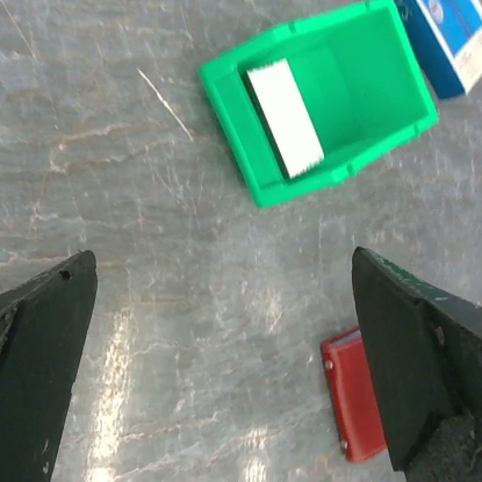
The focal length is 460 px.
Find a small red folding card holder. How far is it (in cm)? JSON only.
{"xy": [344, 357], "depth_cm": 40.1}
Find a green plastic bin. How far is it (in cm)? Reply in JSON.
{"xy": [367, 99], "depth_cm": 44.4}
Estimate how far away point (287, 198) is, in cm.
35.3
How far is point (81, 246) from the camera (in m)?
0.319
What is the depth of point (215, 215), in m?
0.373
